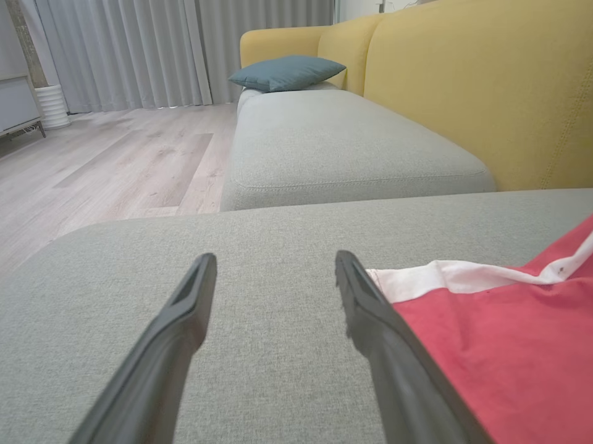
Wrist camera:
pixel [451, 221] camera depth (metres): 0.36
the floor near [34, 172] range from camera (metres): 1.66
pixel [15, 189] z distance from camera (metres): 1.45
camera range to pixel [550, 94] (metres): 0.55
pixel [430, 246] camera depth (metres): 0.31
